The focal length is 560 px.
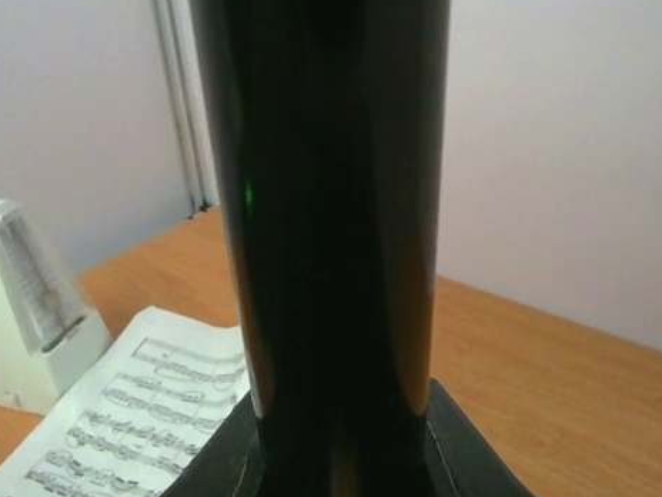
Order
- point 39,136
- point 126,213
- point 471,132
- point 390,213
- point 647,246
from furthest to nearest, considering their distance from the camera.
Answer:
point 126,213
point 39,136
point 471,132
point 647,246
point 390,213

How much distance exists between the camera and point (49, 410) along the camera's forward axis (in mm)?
539

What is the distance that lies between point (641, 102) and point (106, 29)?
2.229 feet

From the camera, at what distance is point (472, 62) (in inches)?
21.76

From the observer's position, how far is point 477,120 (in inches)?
22.82

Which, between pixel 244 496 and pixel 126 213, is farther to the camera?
pixel 126 213

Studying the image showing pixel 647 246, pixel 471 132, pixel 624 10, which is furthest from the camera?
pixel 471 132

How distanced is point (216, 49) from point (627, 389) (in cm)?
56.9

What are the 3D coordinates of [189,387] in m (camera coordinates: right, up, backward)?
(-0.135, -0.131, -0.545)

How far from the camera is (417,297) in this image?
0.063 metres

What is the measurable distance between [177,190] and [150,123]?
0.410 ft

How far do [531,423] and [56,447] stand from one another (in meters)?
0.411

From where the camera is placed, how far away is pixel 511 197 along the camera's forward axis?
0.595 meters

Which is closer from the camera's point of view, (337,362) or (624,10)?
(337,362)

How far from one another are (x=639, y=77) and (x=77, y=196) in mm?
722

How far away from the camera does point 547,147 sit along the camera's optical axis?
1.784 feet

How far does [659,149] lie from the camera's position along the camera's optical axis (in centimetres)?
47.8

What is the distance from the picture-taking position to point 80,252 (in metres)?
0.837

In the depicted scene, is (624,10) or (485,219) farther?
(485,219)

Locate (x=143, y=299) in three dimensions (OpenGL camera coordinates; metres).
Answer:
(-0.233, -0.062, -0.706)

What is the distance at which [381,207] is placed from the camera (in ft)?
0.181

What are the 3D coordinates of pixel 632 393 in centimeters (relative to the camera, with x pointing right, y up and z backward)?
(27.7, -13.3, -51.6)

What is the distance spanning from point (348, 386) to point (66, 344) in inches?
21.41
